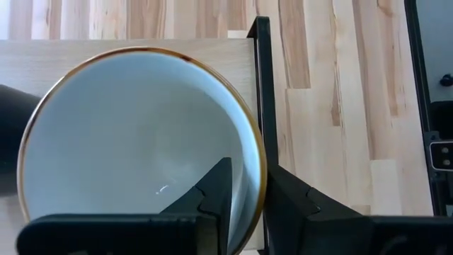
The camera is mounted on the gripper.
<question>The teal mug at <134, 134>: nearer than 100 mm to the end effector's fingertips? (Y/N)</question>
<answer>Y</answer>
